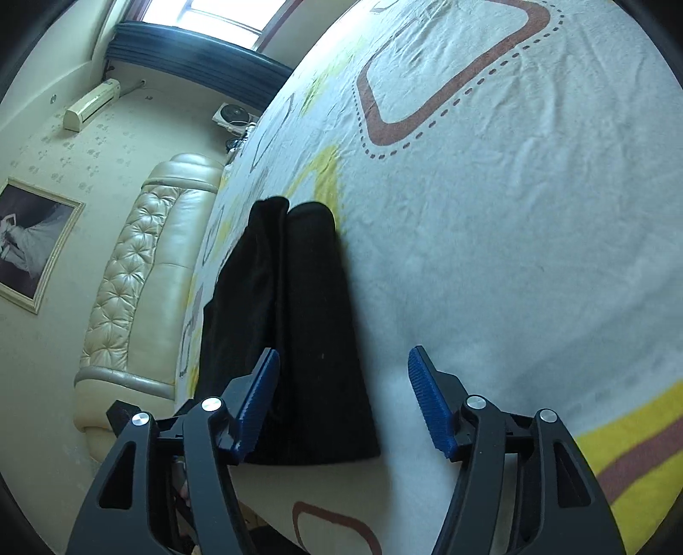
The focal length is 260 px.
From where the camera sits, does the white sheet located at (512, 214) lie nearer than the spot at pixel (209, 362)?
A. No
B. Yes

B.

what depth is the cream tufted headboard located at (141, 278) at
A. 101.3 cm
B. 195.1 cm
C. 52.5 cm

A.

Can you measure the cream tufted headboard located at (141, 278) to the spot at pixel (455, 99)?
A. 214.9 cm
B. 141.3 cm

B.

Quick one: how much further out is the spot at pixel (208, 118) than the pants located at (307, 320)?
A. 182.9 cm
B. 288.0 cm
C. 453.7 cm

A.

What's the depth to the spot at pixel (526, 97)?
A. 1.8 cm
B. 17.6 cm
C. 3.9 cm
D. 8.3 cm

D.

